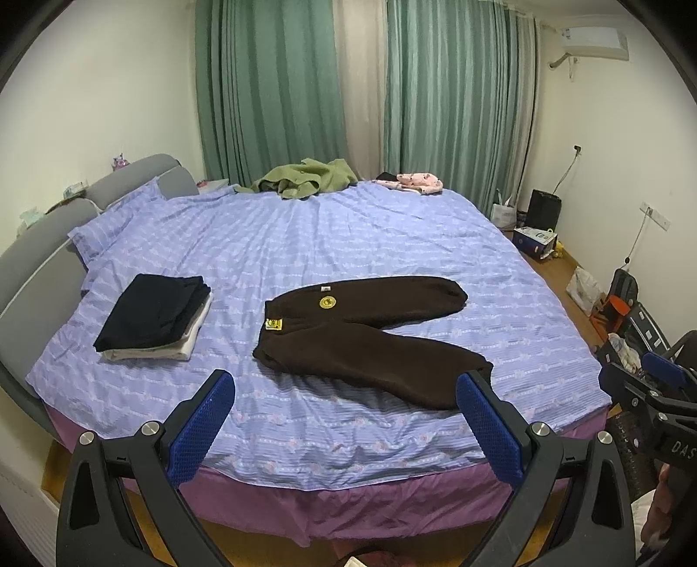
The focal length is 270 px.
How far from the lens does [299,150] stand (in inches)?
87.48

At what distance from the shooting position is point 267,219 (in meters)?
1.157

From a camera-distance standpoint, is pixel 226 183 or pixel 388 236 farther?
pixel 226 183

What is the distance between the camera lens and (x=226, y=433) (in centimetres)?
43.8

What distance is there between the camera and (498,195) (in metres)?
2.401

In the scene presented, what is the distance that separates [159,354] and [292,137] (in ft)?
7.459

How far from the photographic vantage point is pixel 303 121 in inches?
80.09

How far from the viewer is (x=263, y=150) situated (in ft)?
7.233

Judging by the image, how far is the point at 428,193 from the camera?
150.8cm

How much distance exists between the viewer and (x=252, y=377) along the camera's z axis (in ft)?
1.780

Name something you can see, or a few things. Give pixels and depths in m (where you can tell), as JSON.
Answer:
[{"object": "grey headboard", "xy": [39, 253]}, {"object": "green garment", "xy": [305, 179], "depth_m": 1.443}, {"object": "bed", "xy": [305, 436], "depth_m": 0.442}]

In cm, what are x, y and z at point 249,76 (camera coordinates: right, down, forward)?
(-86.7, -198.2, 170.3)

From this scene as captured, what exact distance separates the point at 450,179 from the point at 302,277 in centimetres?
225.1

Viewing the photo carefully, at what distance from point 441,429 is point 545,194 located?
8.981 ft

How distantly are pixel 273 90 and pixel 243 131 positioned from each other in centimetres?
48.0

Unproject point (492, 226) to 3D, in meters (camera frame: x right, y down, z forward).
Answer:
(0.753, -0.353, 1.187)

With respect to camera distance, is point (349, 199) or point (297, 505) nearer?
point (297, 505)

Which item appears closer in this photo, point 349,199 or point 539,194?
point 349,199
